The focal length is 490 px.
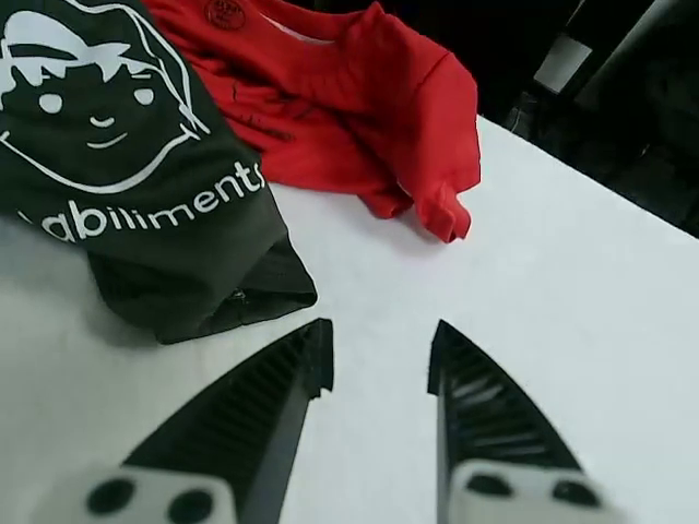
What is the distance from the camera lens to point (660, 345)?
1.182ft

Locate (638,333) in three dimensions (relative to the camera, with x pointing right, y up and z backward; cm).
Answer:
(20.1, -5.2, -36.0)

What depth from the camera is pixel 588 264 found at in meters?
0.385

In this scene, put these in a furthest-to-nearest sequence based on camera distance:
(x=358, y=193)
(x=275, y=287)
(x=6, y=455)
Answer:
(x=358, y=193)
(x=275, y=287)
(x=6, y=455)

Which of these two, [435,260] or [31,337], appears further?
[435,260]

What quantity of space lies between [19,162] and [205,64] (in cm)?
16.1

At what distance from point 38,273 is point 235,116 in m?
0.151

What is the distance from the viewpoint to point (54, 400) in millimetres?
212

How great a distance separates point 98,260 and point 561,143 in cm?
177.2

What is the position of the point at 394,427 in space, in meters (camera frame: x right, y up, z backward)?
(0.017, -0.086, -0.257)

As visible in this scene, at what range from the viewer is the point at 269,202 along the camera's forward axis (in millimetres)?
257

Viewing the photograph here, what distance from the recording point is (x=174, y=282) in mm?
231

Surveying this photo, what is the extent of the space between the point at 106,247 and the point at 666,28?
170.3cm

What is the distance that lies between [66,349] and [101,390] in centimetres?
2.5

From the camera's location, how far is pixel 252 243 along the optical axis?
245 mm

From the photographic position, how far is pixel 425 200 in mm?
309

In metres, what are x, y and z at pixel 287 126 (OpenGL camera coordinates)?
(-0.050, 0.092, -0.333)

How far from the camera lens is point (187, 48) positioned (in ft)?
1.113

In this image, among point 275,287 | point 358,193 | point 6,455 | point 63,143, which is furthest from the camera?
point 358,193

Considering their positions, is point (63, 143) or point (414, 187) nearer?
point (63, 143)

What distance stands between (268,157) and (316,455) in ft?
0.594

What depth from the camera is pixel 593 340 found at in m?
0.341

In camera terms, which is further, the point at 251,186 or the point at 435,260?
the point at 435,260
